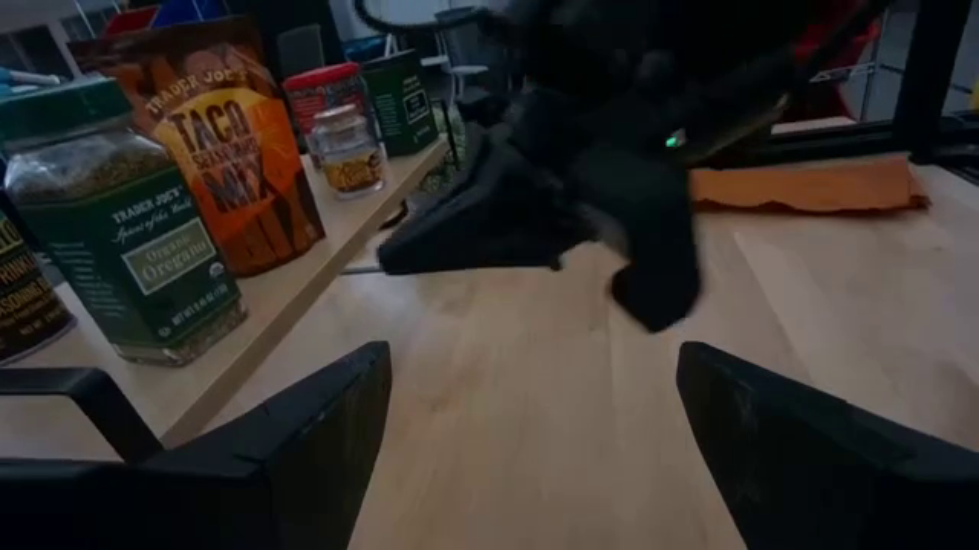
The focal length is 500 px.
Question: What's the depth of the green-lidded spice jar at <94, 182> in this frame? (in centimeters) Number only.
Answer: 16.7

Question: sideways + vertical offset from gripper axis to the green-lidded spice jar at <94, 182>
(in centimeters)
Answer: left: 14.6; up: 3.0

